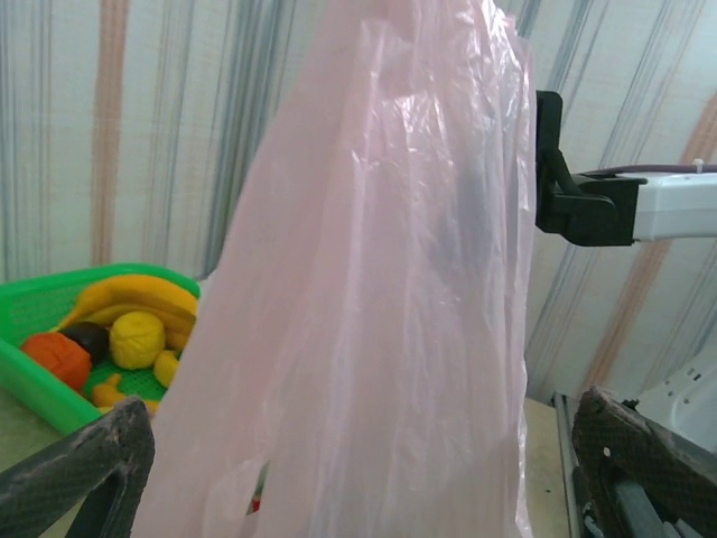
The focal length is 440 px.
Depth-wise, point [174, 149] exceeds point [666, 158] by 4.2 in.
Along the camera's viewing axis, point [549, 381] is 31.2 in out.
The depth of point [682, 302] is 27.4 in.
